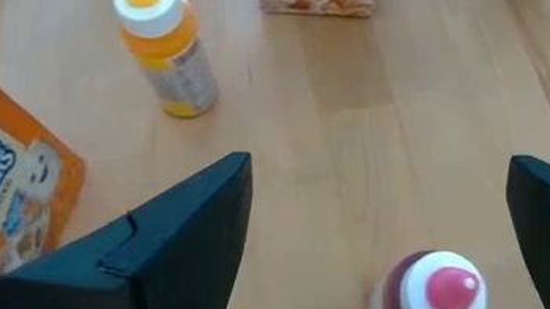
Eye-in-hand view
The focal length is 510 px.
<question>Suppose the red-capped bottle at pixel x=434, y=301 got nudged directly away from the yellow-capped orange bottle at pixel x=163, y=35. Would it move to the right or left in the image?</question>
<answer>right</answer>
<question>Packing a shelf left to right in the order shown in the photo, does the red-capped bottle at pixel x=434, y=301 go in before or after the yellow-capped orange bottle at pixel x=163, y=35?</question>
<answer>after</answer>
